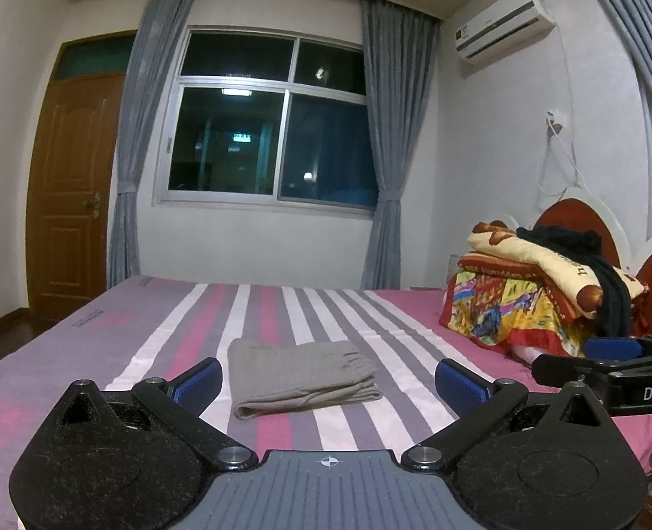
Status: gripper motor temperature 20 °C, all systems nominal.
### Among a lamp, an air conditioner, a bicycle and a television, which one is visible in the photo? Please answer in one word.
Conditioner

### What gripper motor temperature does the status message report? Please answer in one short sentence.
The reported gripper motor temperature is 20 °C.

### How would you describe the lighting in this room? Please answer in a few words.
Bright, even indoor lighting

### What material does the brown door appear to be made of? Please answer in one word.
Wood

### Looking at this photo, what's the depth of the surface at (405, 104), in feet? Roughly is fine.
7

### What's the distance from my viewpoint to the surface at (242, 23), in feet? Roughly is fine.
6

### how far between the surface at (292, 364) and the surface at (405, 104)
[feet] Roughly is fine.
7

